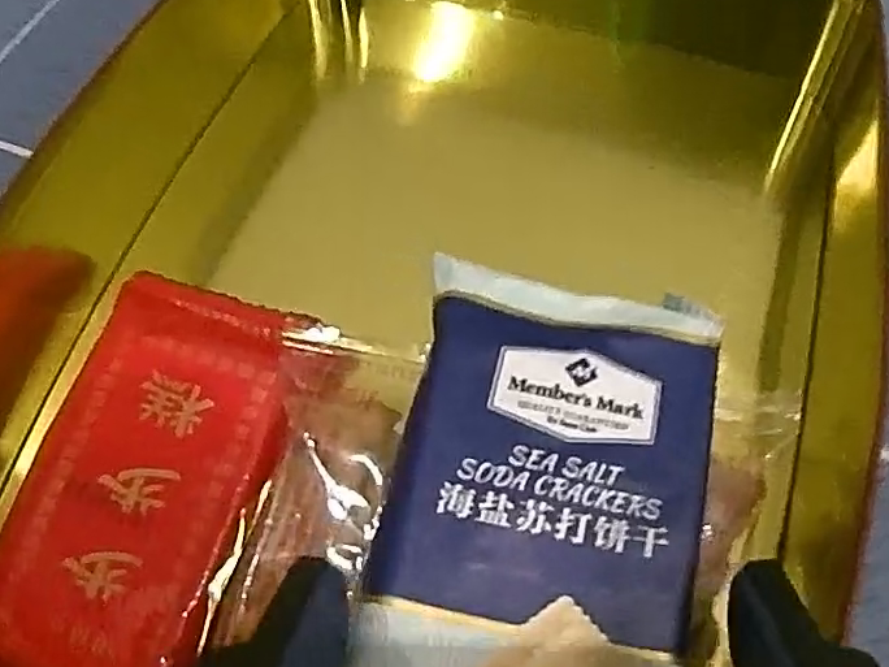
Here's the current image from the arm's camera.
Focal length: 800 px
**how far away is the navy cracker packet from the camera in this shot**
Looks like 0.134 m.

**Please work out how wide the navy cracker packet is.**
Something like 0.052 m.

